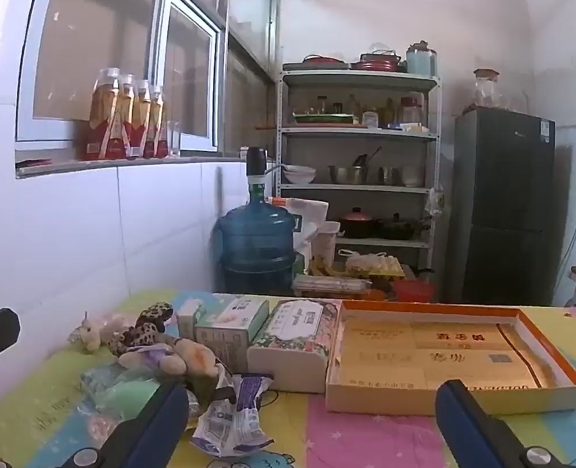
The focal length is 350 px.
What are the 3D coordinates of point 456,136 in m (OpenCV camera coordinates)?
(1.149, -0.717, 2.190)

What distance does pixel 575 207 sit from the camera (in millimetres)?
1678

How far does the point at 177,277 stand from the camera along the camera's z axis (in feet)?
3.053

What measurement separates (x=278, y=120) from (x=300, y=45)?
0.762 m

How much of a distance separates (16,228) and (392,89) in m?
2.416

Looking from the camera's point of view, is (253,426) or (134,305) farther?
(134,305)

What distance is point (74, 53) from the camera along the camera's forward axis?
56.7 centimetres

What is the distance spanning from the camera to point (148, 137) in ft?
2.434

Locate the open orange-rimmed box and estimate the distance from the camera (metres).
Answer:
(455, 361), 0.386 metres

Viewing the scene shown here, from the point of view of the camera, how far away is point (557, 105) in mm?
1812

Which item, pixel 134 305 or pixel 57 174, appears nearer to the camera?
pixel 57 174

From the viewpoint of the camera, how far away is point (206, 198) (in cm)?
112.9

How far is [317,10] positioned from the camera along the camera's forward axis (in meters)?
2.282

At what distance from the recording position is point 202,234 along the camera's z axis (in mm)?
1110

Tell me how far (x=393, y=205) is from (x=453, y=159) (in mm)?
558

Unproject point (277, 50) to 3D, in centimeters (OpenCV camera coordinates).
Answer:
(-9.5, -135.7, 234.3)

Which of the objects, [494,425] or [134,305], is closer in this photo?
[494,425]

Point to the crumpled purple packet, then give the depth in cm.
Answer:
(235, 421), 27.7 cm

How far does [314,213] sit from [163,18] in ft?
3.414
